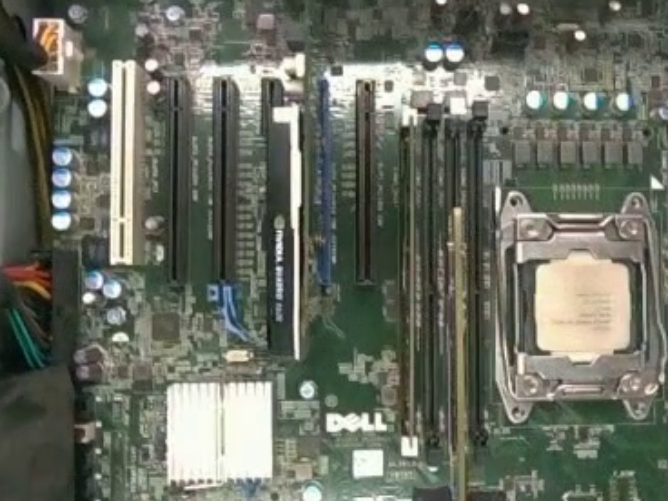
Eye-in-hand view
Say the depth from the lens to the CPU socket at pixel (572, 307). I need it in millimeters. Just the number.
309
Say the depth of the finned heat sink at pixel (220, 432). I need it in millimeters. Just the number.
310
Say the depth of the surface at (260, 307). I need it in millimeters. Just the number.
319
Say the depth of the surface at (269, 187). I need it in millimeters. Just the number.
255
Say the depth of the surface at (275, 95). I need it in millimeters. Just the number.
318
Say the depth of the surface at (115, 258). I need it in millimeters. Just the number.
307
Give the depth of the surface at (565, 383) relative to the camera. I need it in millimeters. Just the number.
311
